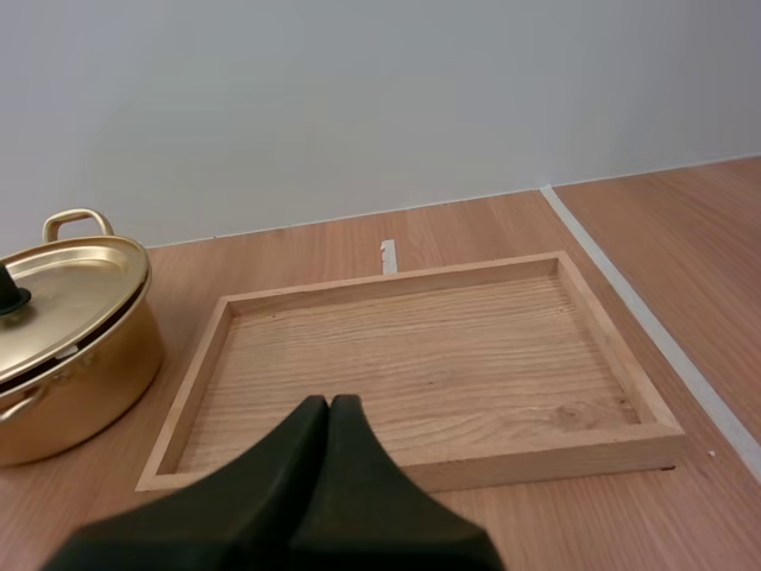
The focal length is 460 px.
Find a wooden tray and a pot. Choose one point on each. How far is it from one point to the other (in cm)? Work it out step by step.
Wooden tray: pixel (416, 465), depth ≈ 21.5 cm
Pot: pixel (65, 345), depth ≈ 24.6 cm
Offset across the image ≈ 19.4 cm
Depth offset = 24.6 − 21.5 = 3.1 cm
Total distance = √(offset across the image² + depth offset²) = √(19.4² + 3.1²) = 19.6 cm
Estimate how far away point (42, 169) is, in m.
0.440
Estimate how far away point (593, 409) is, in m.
0.240
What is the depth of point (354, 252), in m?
0.426
